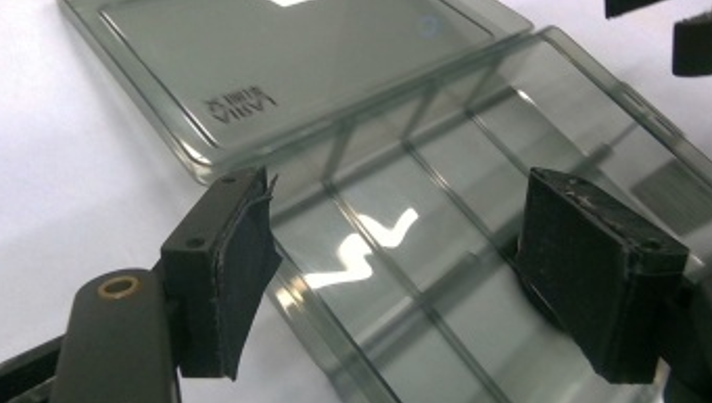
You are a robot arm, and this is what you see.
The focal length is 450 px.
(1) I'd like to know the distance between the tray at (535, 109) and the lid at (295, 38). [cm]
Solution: 14.1 cm
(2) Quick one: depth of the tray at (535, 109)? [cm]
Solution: 26.0 cm
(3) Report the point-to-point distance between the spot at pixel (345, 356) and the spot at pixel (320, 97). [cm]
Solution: 13.6 cm
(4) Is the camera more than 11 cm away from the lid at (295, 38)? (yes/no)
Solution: Yes
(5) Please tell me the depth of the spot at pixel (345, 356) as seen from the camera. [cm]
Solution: 12.1 cm
